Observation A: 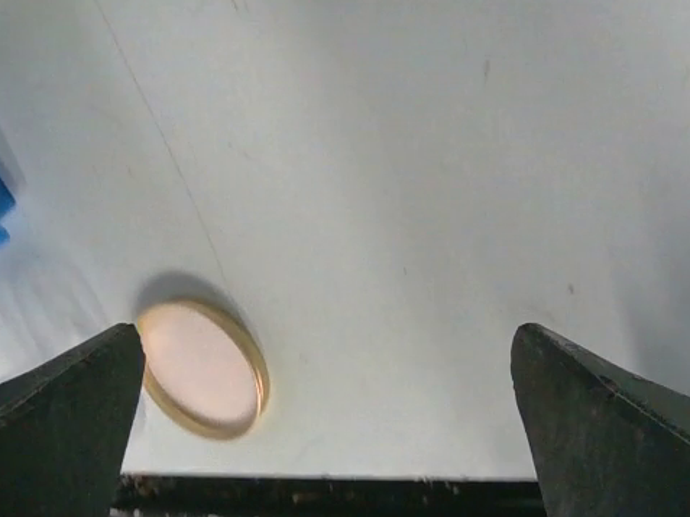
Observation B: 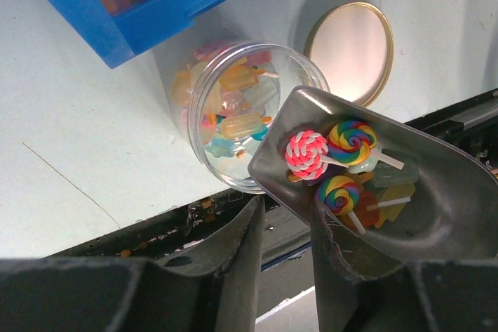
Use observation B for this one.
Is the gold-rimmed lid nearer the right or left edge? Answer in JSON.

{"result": "right"}

